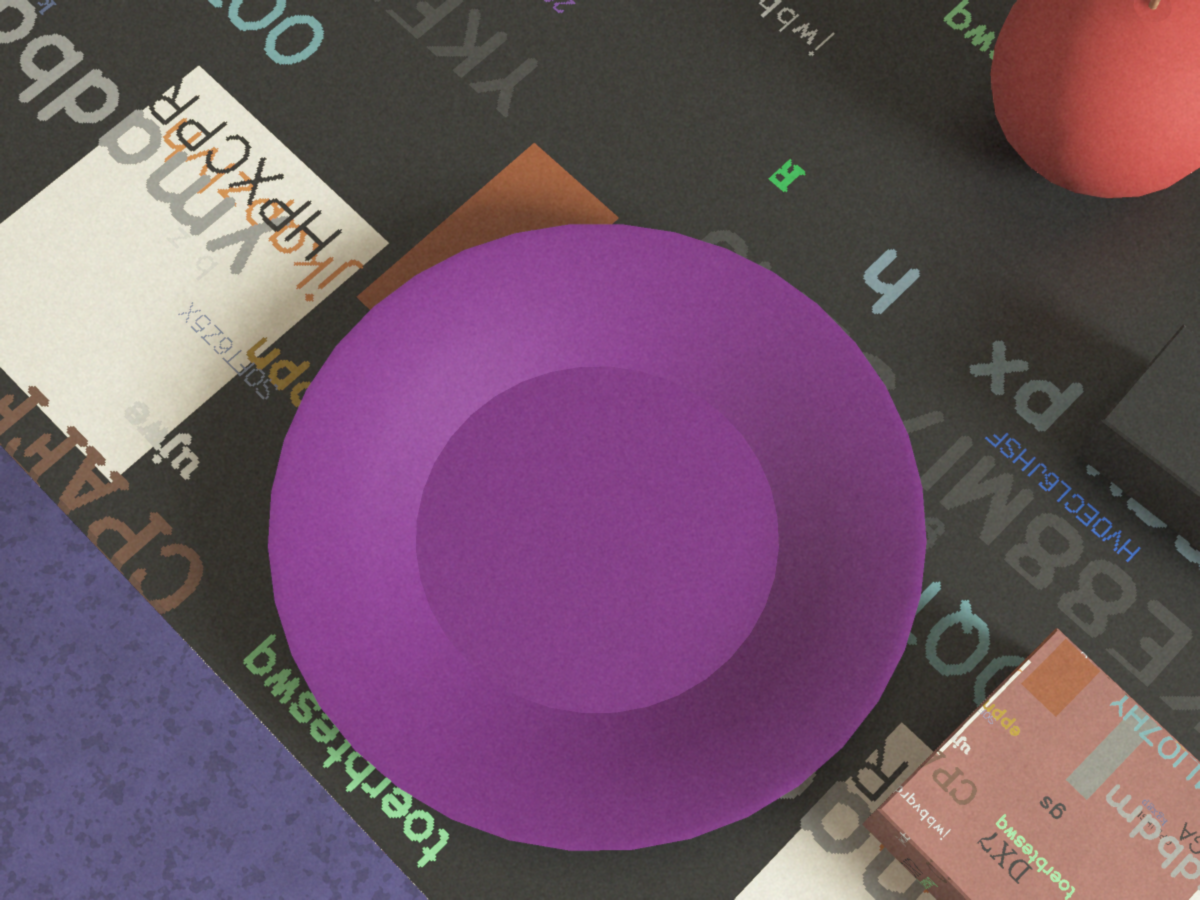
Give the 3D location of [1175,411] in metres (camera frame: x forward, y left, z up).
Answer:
(0.518, -0.172, 0.012)

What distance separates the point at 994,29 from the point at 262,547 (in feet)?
1.000

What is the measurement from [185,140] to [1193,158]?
32.6 centimetres

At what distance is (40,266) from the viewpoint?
0.567 m

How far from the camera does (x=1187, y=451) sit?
51.3 centimetres

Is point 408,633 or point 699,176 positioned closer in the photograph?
point 408,633

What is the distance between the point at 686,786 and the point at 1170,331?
21.9 cm

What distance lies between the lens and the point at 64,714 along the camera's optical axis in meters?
1.247

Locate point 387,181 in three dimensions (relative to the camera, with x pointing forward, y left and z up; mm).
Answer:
(578, 71, 90)

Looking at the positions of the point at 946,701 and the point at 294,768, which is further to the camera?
the point at 294,768

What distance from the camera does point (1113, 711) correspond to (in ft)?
1.597

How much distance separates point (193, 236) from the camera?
0.571m

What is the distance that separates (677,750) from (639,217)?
0.179 metres

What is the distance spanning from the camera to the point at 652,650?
0.519 m

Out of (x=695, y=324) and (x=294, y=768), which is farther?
(x=294, y=768)

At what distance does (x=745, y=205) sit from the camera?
0.576m

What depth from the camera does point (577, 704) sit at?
513 mm

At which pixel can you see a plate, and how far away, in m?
(597,537), 0.531 m
